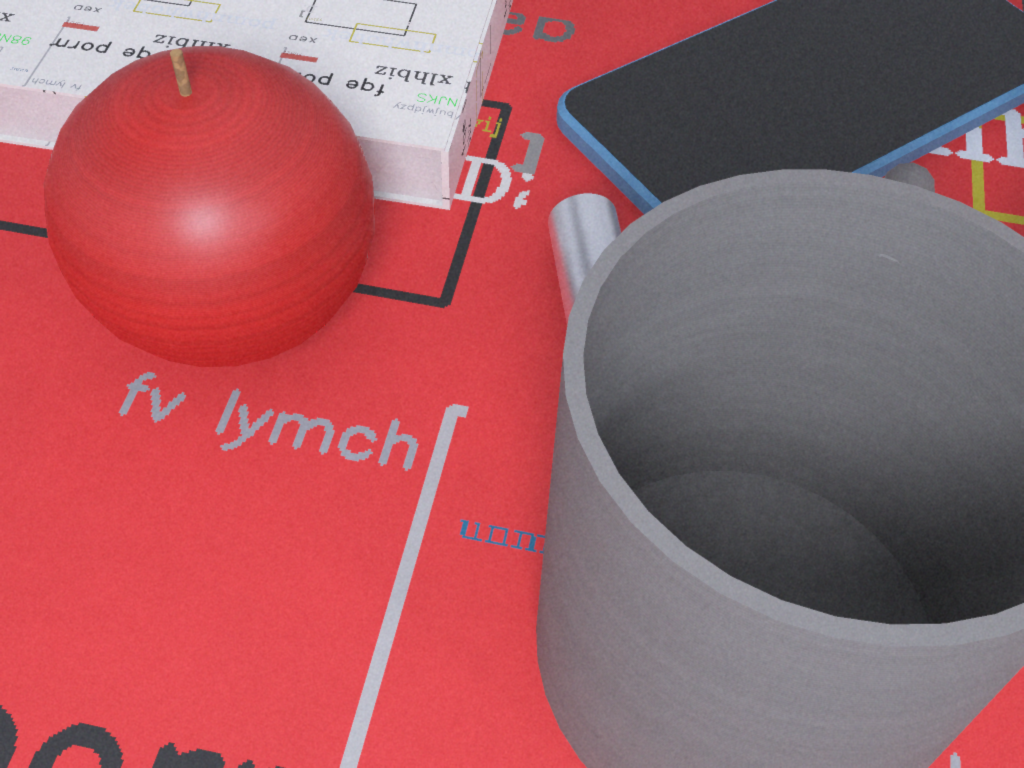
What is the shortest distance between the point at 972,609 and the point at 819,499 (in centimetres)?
4.8

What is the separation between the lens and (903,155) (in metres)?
0.33

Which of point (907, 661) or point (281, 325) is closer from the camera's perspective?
point (907, 661)

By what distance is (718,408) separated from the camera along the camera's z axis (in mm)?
251

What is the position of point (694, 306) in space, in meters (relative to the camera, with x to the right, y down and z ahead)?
(0.034, -0.014, 0.219)

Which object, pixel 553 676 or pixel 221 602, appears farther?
pixel 221 602

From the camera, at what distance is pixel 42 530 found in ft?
0.86

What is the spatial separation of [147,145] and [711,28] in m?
0.19

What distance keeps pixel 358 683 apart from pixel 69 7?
0.709 feet

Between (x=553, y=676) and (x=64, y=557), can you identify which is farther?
(x=64, y=557)

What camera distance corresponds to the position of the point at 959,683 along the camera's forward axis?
6.39 inches

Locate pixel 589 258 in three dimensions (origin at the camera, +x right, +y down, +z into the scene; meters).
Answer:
(0.019, -0.031, 0.291)

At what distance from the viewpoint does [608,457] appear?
0.539 feet

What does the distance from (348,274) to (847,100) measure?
0.543 feet

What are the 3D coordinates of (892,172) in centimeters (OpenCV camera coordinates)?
(7.2, -4.0, 22.2)

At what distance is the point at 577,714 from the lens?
222mm

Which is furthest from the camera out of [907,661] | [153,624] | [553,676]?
[153,624]

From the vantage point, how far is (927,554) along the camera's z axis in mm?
246

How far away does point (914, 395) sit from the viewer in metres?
0.23

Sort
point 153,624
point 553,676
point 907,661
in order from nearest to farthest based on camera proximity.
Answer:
point 907,661 → point 553,676 → point 153,624

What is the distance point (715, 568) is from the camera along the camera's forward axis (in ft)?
0.51

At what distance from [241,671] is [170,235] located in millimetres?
91

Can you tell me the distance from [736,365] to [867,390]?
26mm
